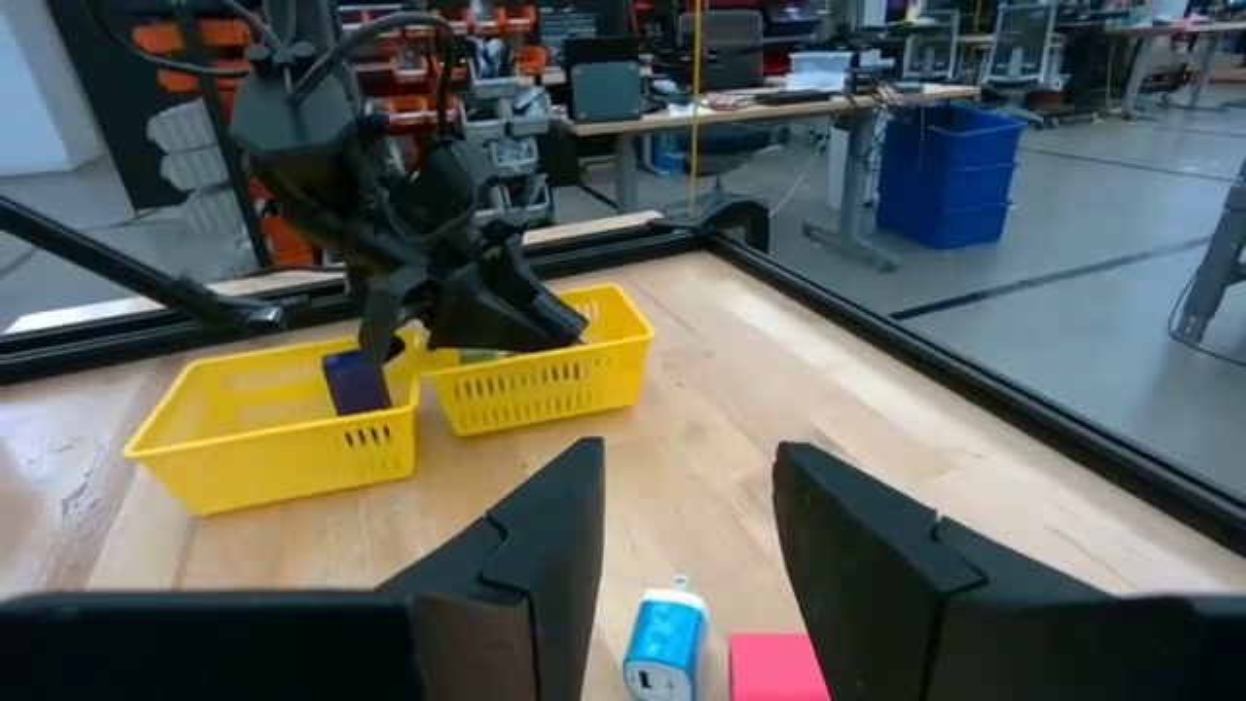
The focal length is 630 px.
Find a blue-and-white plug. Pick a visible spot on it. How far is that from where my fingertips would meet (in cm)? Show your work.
Where the fingertips would meet: pixel (688, 459), depth ≈ 10.9 cm
Blue-and-white plug: pixel (672, 620), depth ≈ 25.5 cm
Forward = object depth - fingertip depth = 25.5 - 10.9 = 14.6 cm
Right of the fingertips ≈ 0.8 cm
Down from the fingertips ≈ 9.0 cm
Distance = sqrt(forward^2 + right^2 + down^2) = sqrt(14.6^2 + 0.8^2 + 9.0^2) = 17.2 cm
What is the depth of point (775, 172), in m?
3.74
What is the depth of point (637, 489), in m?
0.37
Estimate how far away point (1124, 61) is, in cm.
469.4
